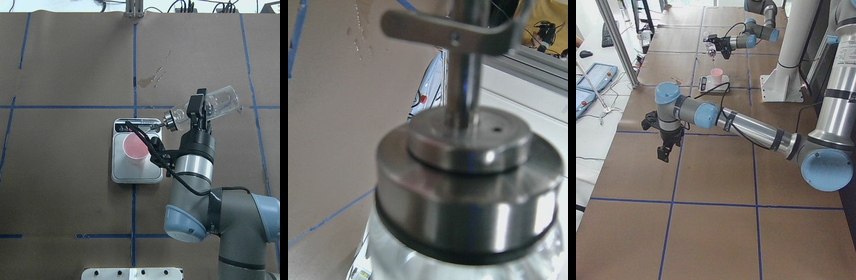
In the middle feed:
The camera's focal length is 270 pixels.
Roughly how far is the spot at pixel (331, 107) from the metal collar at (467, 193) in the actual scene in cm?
About 26.1 cm

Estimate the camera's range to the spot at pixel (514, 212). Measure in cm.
About 16.9 cm

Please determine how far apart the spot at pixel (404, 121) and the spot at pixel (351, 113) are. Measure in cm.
About 26.0 cm

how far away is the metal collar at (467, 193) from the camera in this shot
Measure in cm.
About 16.3 cm

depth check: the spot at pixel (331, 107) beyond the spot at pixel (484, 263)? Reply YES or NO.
YES

